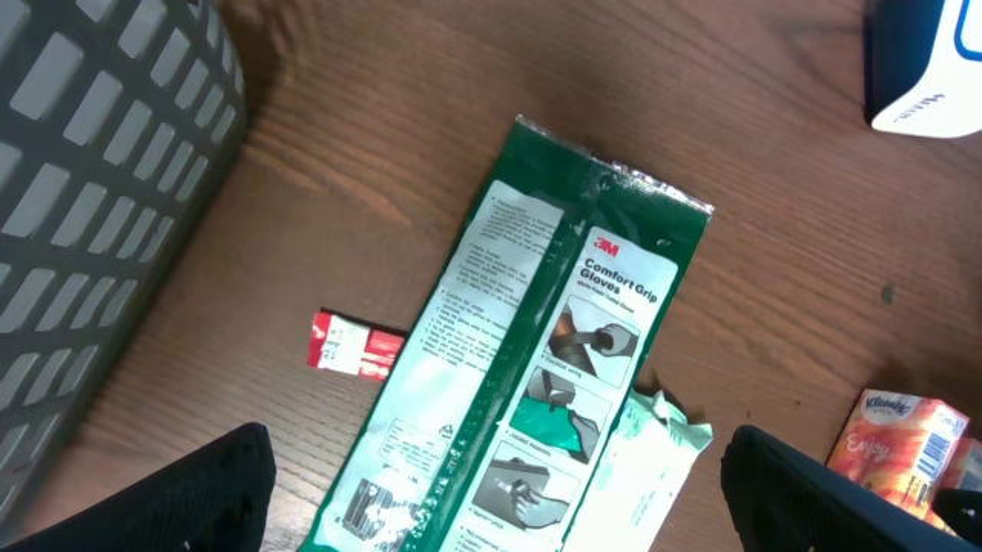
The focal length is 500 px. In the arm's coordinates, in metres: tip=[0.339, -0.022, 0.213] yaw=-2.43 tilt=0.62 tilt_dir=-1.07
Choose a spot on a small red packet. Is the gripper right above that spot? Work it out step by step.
Small red packet: at (356, 347)
Where the gripper would land: (441, 385)
Offset right in the picture ≈ -0.051 m
Offset up in the picture ≈ 0.022 m
Picture right, in the arm's axes = (cos(yaw), sin(yaw)) = (cos(-2.43), sin(-2.43)) = (-0.757, -0.653)
Picture up, in the arm's axes = (-sin(yaw), cos(yaw)) = (0.653, -0.757)
Move = offset right × picture right + offset up × picture up = -0.051 × (-0.757, -0.653) + 0.022 × (0.653, -0.757) = (0.053, 0.017) m
Target = tip + move = (0.339, -0.022) + (0.053, 0.017) = (0.392, -0.005) m
Distance to move = √(0.053² + 0.017²) = 0.056 m
Lined up (within 0.02 m)? 0.056 ≥ 0.02, so no
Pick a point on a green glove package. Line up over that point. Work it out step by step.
Green glove package: at (468, 469)
Where the gripper would land: (441, 385)
Offset right in the picture ≈ 0.016 m
Offset up in the picture ≈ -0.048 m
Picture right, in the arm's axes = (cos(yaw), sin(yaw)) = (cos(-2.43), sin(-2.43)) = (-0.757, -0.653)
Picture up, in the arm's axes = (-sin(yaw), cos(yaw)) = (0.653, -0.757)
Move = offset right × picture right + offset up × picture up = 0.016 × (-0.757, -0.653) + (-0.048) × (0.653, -0.757) = (-0.043, 0.026) m
Target = tip + move = (0.339, -0.022) + (-0.043, 0.026) = (0.296, 0.004) m
Distance to move = √((-0.043)² + 0.026²) = 0.050 m
Lined up already (within 0.02 m)? 0.050 ≥ 0.02, so no
